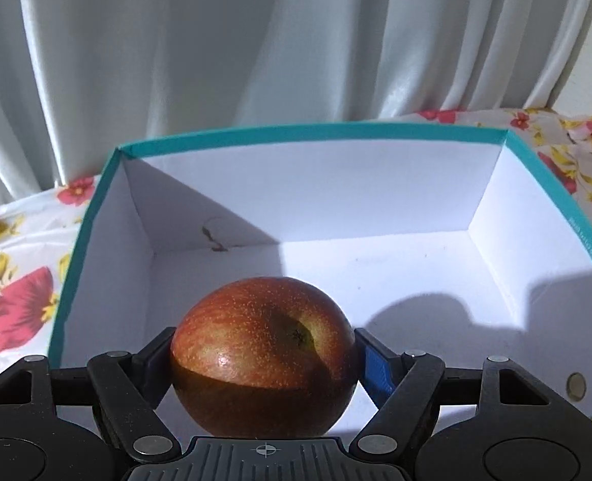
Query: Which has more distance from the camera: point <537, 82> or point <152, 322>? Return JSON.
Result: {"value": "point <537, 82>"}
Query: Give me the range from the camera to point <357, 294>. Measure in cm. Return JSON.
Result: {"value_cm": 27.8}
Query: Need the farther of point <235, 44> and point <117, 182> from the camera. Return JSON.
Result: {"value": "point <235, 44>"}
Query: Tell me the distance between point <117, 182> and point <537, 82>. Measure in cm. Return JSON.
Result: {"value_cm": 61.7}
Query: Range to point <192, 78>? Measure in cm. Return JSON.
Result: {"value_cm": 32.2}
